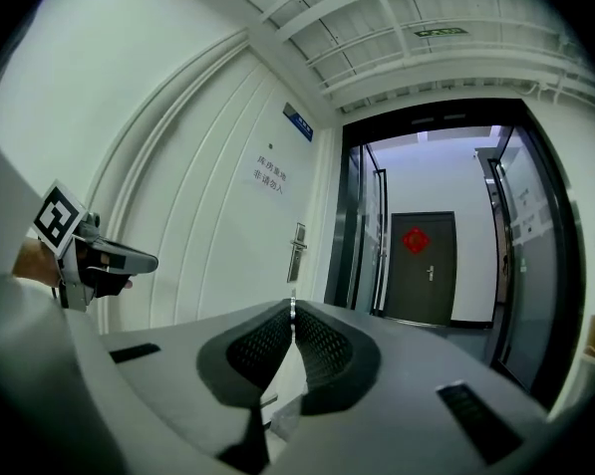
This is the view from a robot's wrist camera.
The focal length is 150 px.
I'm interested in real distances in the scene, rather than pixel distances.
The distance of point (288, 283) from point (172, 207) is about sixty-three centimetres.
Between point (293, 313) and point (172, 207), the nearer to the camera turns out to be point (293, 313).
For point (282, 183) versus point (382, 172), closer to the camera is point (282, 183).
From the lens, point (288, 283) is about seventy-nine centimetres away.
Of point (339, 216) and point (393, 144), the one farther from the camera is point (393, 144).
